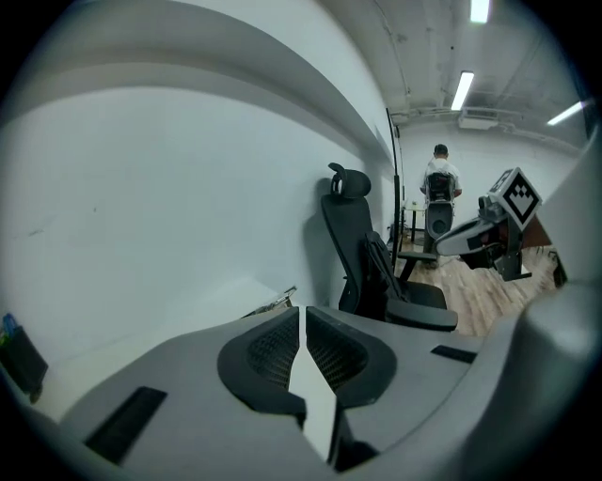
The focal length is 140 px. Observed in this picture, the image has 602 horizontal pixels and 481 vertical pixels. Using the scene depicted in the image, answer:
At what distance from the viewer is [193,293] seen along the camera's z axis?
1.061ft

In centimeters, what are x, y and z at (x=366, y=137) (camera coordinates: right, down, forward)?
(57.5, -90.9, 103.9)

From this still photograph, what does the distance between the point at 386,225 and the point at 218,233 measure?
2.92 metres

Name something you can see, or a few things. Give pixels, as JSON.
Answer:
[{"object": "person", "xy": [440, 164]}]

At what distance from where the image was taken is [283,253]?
573mm

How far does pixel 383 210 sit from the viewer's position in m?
2.19

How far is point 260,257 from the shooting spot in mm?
490

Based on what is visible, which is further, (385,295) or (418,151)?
(418,151)

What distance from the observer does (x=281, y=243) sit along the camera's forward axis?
560 mm

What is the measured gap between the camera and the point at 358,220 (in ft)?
2.58

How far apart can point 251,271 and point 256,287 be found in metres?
0.06

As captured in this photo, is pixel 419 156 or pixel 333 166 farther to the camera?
pixel 419 156

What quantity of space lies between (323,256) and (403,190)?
6.900 ft

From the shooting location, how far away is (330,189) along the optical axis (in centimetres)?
79.1

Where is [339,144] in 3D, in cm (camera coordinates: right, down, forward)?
(25.6, -65.5, 84.9)

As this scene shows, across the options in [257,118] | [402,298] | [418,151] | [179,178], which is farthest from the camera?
[418,151]

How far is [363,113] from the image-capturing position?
76.8 cm

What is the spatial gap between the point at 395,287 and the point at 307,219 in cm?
60.8
